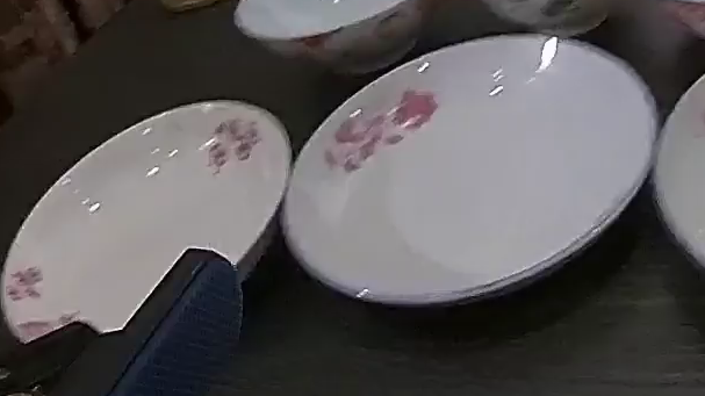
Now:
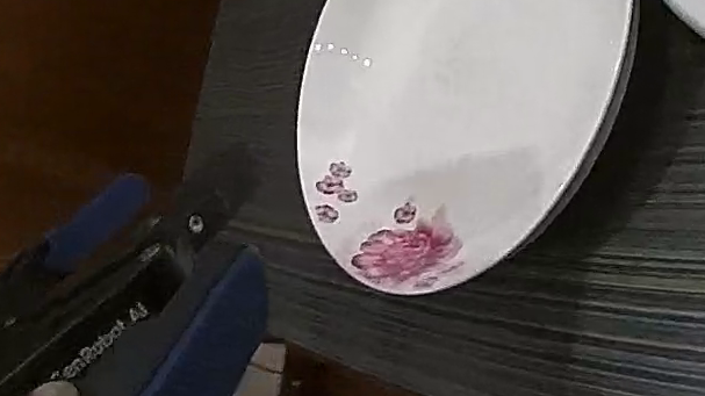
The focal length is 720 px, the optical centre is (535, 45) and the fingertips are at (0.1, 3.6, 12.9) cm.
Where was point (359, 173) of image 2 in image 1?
[49, 280]
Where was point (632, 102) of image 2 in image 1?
[247, 290]
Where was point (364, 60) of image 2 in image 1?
[90, 206]
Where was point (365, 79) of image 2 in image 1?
[83, 220]
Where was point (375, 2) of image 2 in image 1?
[110, 177]
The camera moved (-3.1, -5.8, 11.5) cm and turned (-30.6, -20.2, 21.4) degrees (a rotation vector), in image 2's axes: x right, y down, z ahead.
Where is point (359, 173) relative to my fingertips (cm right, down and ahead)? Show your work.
Same point in image 1: (49, 280)
Lens distortion: too large to triangulate
Estimated depth ≈ 30.6 cm
Right of the camera ≈ -7.7 cm
Down from the camera ≈ 5.6 cm
From the fingertips = (right, down, depth) − fingertips = (-7.7, 5.6, 30.6) − (0.1, 3.6, 12.9) = (-7.8, 2.0, 17.7) cm
If I closed now, would that point be between the fingertips? no
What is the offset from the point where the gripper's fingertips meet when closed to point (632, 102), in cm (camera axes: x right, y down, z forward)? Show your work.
Same point in image 1: (247, 290)
Lens distortion: too large to triangulate
Estimated depth ≈ 24.0 cm
Right of the camera = (x − centre x) × depth ÷ focal length = (632 − 535) × 24.0 ÷ 720 = 3.2 cm
Down from the camera = (y − centre y) × depth ÷ focal length = (102 − 45) × 24.0 ÷ 720 = 1.9 cm
From the fingertips = (right, down, depth) − fingertips = (3.2, 1.9, 24.0) − (0.1, 3.6, 12.9) = (3.1, -1.7, 11.1) cm
If I closed now, would that point be between the fingertips? no
